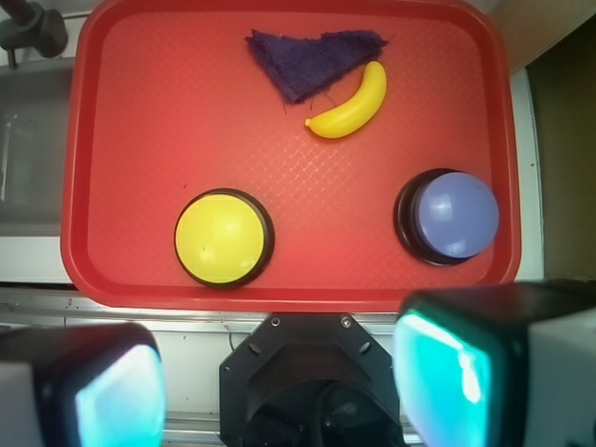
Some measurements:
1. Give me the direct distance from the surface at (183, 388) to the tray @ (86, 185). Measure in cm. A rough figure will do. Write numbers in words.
Twenty centimetres
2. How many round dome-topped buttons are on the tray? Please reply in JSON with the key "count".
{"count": 2}
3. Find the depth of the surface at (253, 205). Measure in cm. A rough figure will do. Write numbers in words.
Twenty-four centimetres
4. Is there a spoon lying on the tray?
No, there isn't.
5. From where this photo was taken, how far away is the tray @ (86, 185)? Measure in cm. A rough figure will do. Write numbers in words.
Twenty-seven centimetres
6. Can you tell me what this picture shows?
A robot gripper's view from above of a red tray holding a dark purple cloth, a yellow banana, and two round dome-shaped buttons, one yellow and one bluish purple.
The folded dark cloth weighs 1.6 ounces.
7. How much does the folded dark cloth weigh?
The cloth weighs 1.6 ounces.
